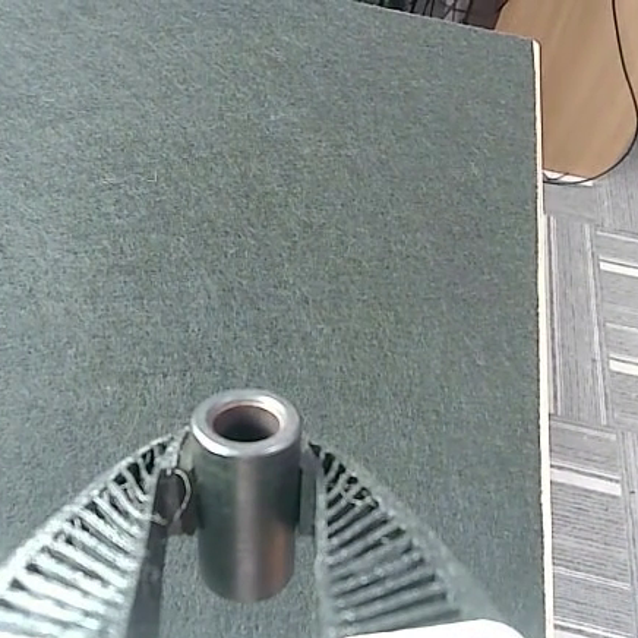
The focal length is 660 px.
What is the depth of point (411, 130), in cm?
29.2
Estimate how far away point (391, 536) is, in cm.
9.9
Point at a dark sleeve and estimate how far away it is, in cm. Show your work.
Position in the image: (246, 507)
Opposite edges: (190, 492), (300, 498)
Size in pixels = √((300 - 190)² + (498 - 492)²) = 110 px
True size ≈ 2.0 cm
Distance from the camera = focal length × true size / size in pixels = 660 × 2.0 / 110 = 12.0 cm
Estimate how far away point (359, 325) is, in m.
0.233
